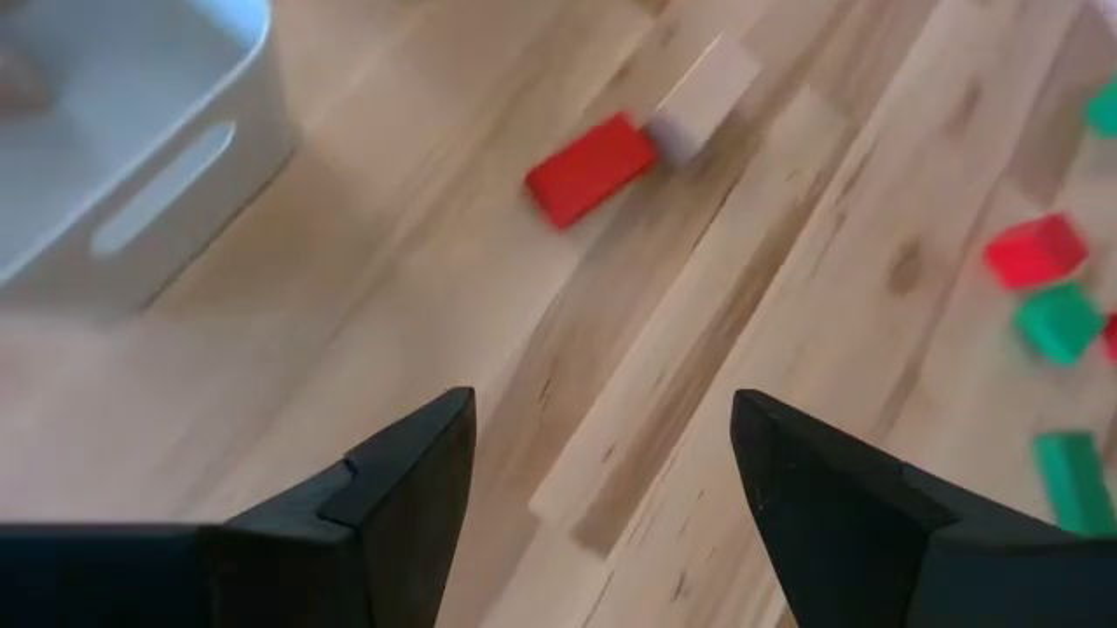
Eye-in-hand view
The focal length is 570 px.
The green cube at column 1060, row 321 sits, compared with the red block at column 587, row 171, to the right in the photo.
direction to move the green cube at column 1060, row 321 to reach the wood block at column 692, row 112, left or right: left
The wood block at column 692, row 112 is the target; the vertical direction the green cube at column 1060, row 321 needs to travel in the image is up.
In this shot, the vertical image direction of the green cube at column 1060, row 321 with respect to the red block at column 587, row 171 is down.
